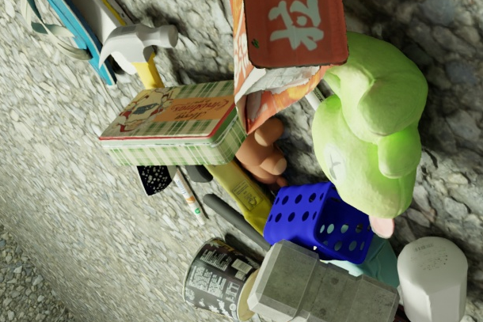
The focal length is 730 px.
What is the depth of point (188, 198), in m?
1.27
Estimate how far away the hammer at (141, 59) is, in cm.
105.4
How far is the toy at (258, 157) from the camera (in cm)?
95.0
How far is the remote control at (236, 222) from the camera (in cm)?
121.3
